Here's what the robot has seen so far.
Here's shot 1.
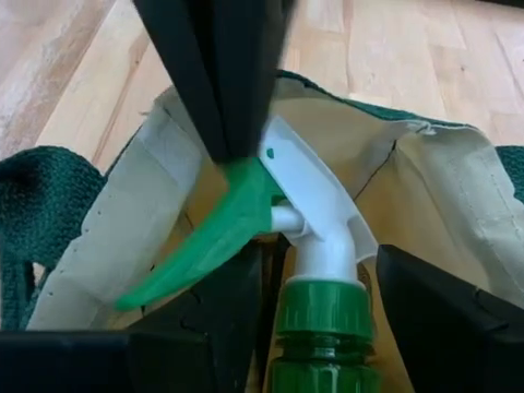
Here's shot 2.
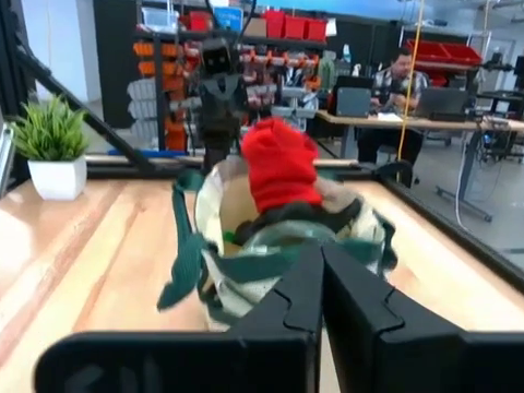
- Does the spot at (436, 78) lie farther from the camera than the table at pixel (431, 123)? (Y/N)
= Y.
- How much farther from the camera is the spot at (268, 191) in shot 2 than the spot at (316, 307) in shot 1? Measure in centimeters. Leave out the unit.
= 20.5
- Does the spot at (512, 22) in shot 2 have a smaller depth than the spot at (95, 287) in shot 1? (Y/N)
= N.
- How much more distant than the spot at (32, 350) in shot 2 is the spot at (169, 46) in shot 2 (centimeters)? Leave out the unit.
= 215.2
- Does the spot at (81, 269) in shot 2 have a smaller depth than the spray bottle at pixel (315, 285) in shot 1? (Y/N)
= N.
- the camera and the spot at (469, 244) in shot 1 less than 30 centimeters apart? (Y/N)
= Y.
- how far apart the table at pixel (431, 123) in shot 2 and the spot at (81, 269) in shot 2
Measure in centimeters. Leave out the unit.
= 233.6
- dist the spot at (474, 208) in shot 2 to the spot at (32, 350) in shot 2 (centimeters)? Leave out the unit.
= 308.9
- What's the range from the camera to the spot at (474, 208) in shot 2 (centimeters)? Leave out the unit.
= 274.2
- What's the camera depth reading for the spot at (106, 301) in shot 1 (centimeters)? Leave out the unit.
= 8.6
